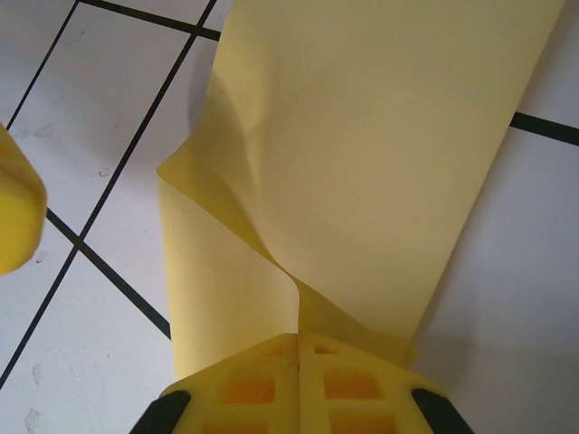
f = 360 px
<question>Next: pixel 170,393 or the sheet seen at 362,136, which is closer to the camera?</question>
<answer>pixel 170,393</answer>
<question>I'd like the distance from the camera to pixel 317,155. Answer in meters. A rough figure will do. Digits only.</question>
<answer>0.11</answer>
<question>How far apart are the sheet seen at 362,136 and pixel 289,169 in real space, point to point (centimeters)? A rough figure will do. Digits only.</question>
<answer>2</answer>
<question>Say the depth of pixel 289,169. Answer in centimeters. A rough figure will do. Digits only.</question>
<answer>11</answer>
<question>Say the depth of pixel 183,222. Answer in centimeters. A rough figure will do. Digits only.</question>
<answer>12</answer>
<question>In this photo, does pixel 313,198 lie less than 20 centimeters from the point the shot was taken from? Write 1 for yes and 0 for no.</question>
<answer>1</answer>
